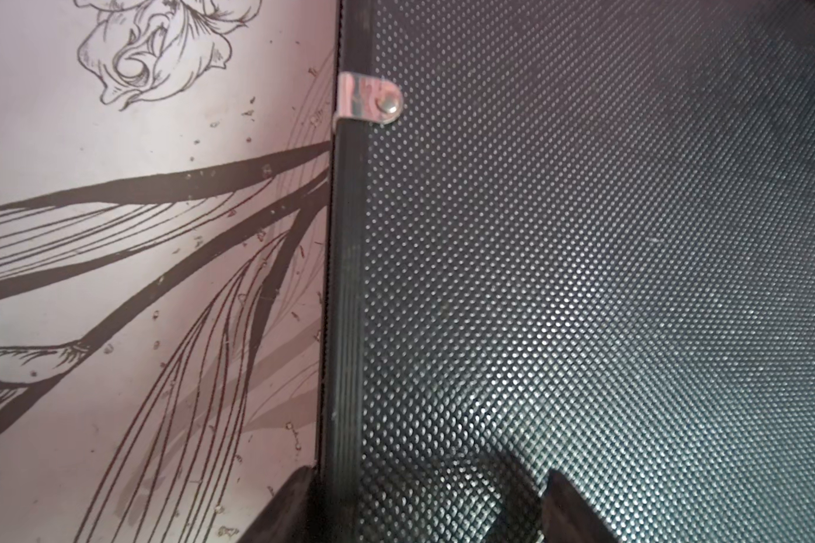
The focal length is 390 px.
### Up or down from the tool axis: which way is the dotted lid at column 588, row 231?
up

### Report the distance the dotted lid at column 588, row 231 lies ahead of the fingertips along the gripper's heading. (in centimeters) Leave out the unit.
4.3

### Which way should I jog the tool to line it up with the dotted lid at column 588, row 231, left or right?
right

